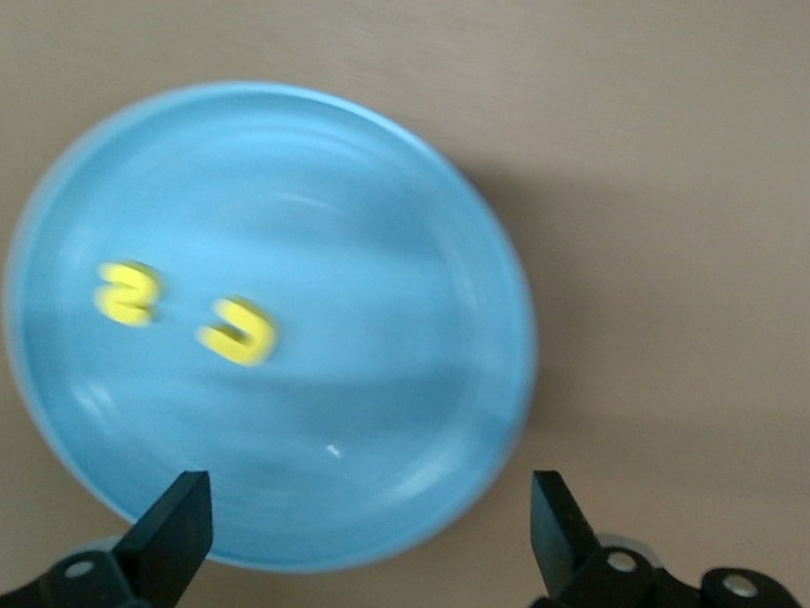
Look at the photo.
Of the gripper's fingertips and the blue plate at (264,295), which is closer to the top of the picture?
the blue plate at (264,295)
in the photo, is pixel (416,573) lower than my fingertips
yes
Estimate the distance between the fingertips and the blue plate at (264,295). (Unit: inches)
3.5
